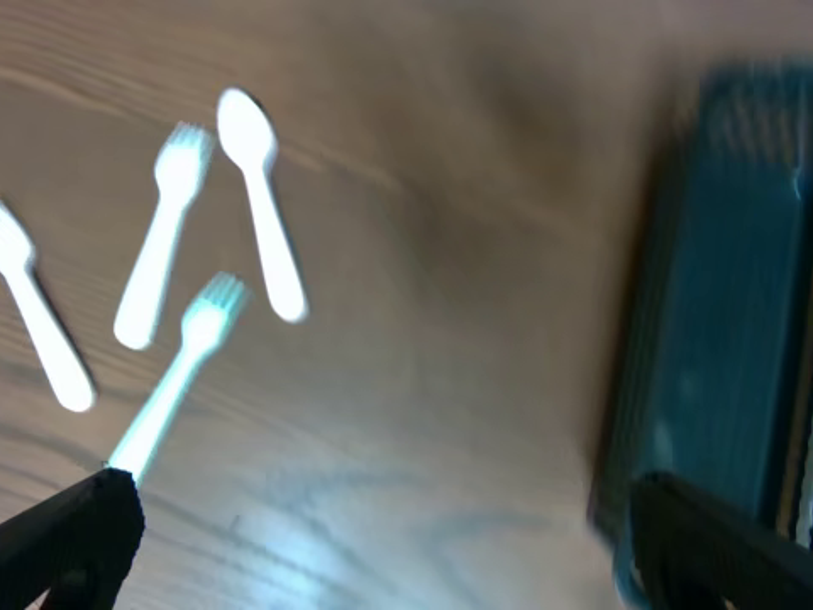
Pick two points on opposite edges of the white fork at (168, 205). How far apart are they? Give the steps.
True size ≈ 16.0 cm
Opposite edges: (124, 344), (194, 126)
Size in the image = √((194 - 124)² + (344 - 126)²) = 229 px
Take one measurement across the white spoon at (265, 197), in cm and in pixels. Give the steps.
True size ≈ 17.5 cm
Opposite edges: (231, 88), (303, 318)
Size in the image = √((303 - 231)² + (318 - 88)²) = 241 px
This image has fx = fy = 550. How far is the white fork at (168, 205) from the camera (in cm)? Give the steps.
Distance = focal length · true size / size in the image = 550 · 16.0 / 229 = 38.4 cm
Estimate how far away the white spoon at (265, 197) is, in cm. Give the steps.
Distance = focal length · true size / size in the image = 550 · 17.5 / 241 = 39.9 cm
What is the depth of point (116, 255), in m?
0.381
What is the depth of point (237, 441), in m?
0.360
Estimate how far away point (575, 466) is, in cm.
35.1
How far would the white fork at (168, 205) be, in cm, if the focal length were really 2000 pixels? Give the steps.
Distance = focal length · true size / size in the image = 2000 · 16.0 / 229 = 139.7 cm
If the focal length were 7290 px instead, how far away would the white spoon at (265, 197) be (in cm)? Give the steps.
Distance = focal length · true size / size in the image = 7290 · 17.5 / 241 = 529.4 cm
